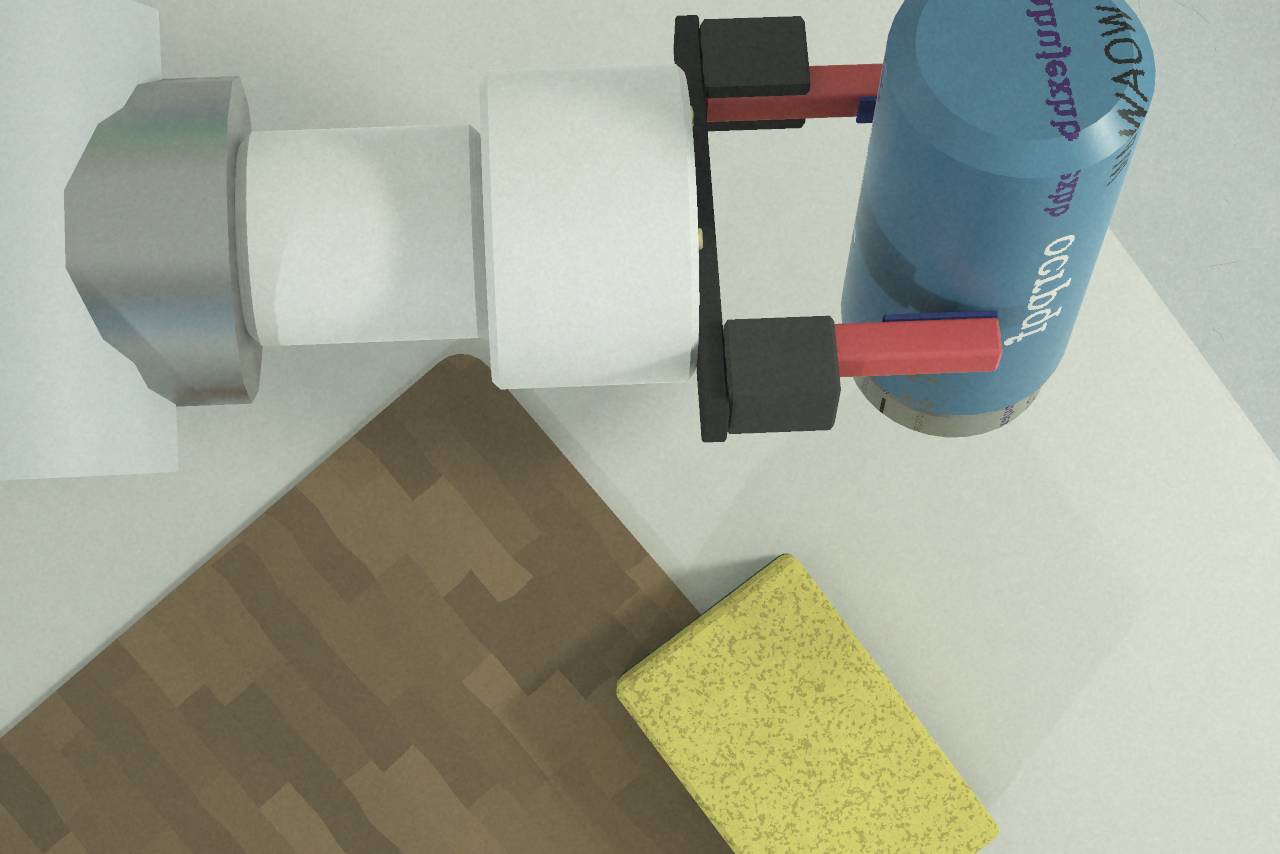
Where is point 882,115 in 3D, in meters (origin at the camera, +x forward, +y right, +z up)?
(0.607, 0.055, 0.071)

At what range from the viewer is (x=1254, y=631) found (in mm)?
813

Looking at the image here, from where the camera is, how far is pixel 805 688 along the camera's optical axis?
778mm

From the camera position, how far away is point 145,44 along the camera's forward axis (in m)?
0.636

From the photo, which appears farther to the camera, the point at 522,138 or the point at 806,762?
the point at 806,762

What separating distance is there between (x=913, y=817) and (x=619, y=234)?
9.57 inches

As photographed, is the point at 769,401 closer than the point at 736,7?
Yes

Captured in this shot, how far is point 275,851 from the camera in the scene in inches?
31.88

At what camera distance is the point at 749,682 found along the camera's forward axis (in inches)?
30.63

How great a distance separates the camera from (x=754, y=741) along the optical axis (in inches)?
30.62

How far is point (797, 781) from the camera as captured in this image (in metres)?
0.778

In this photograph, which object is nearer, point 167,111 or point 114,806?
point 167,111

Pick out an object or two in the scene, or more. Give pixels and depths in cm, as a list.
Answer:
- sponge [797,731]: 77.8 cm

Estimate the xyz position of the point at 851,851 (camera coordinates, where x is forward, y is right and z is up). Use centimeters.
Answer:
(77.8, 6.2, -12.4)

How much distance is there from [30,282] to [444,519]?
230 millimetres

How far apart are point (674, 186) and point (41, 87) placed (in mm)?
145

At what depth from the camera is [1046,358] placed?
0.675m

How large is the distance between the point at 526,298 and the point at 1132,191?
92.6 cm
